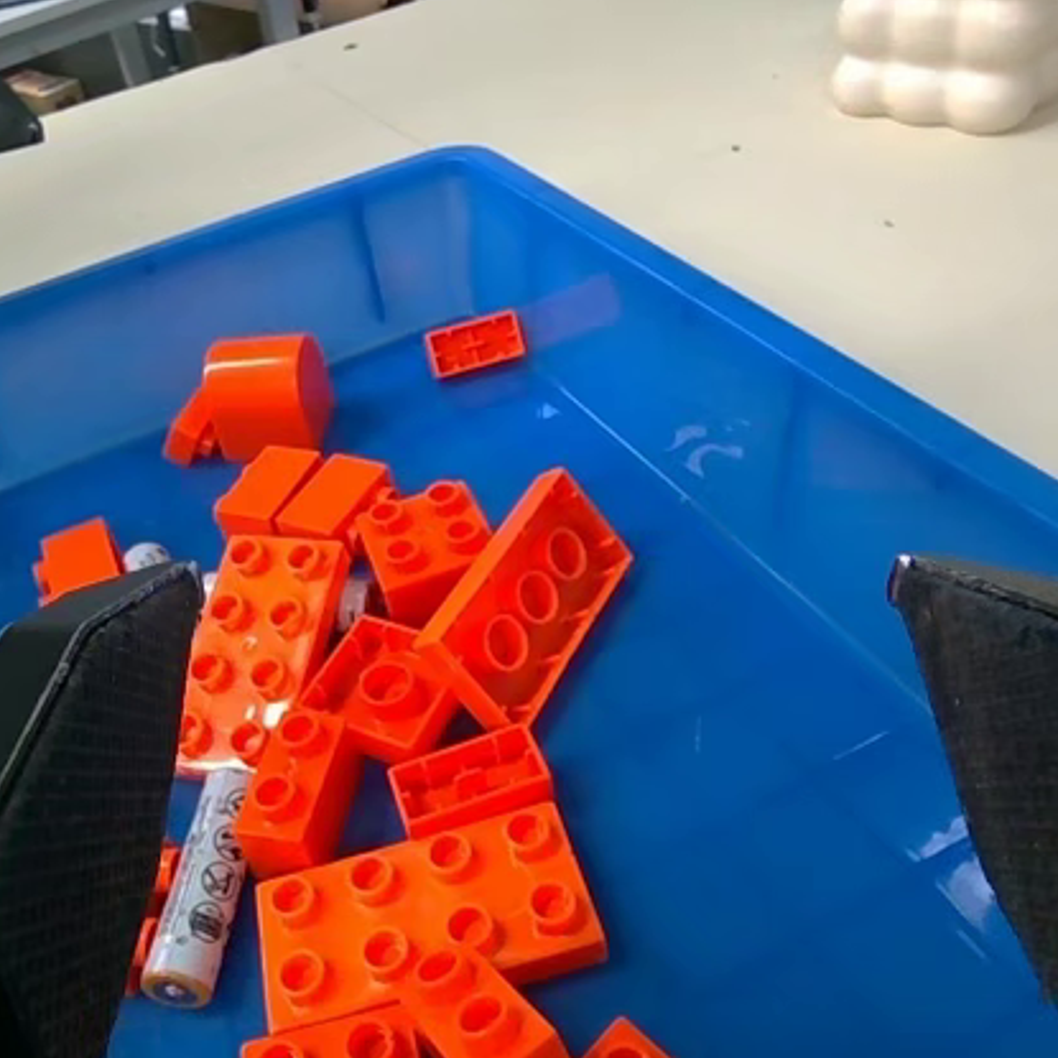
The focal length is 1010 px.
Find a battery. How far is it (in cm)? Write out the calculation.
Location: (187, 952)
Opposite edges: (171, 1005), (238, 770)
Size in the image = sqrt((238 - 171)^2 + (1005 - 770)^2) = 244 px
Actual size ≈ 4.4 cm
Depth = focal length * actual size / size in the image = 1010 * 4.4 / 244 = 18.2 cm
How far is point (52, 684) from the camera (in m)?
0.070
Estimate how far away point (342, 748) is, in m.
0.199
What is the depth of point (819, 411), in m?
0.199
